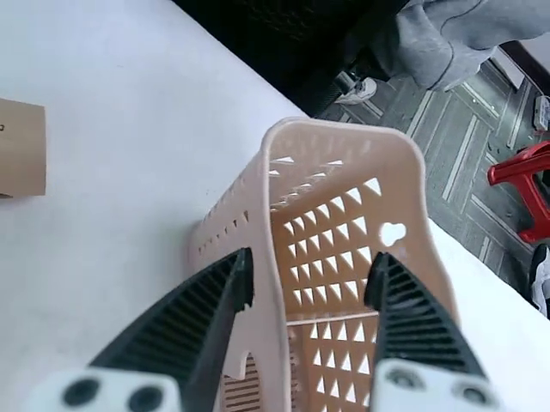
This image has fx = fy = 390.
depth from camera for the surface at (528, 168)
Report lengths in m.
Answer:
1.488
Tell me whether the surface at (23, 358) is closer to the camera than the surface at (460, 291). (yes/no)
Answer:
yes
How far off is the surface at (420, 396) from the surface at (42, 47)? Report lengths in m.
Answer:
0.340
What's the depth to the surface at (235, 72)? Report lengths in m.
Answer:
0.356
